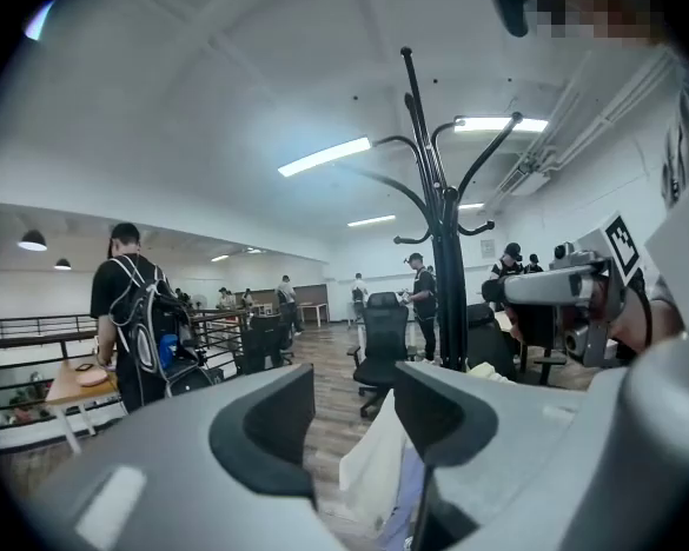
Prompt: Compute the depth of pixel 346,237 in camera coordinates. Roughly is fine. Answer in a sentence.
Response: I'd estimate 18 feet.

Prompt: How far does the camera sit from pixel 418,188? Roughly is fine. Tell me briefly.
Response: 12 feet or so.

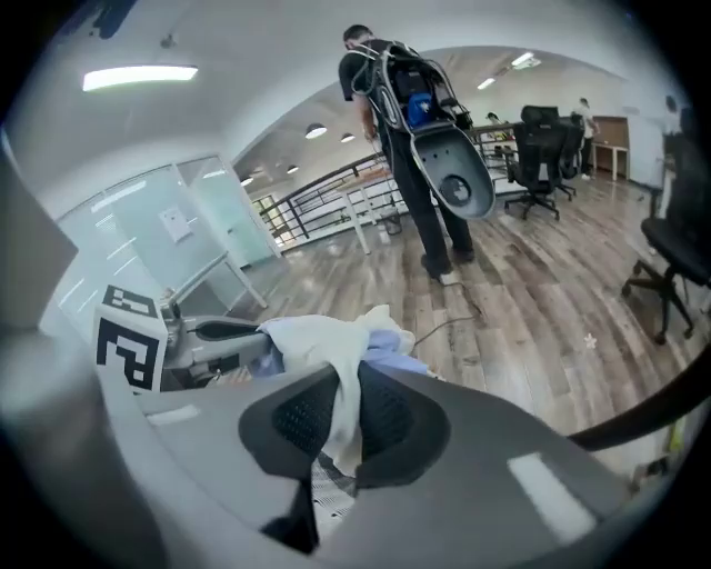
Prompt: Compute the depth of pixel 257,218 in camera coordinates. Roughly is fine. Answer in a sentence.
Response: I'd estimate 9 feet.

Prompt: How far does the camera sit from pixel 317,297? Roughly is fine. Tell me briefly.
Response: 5 feet or so.

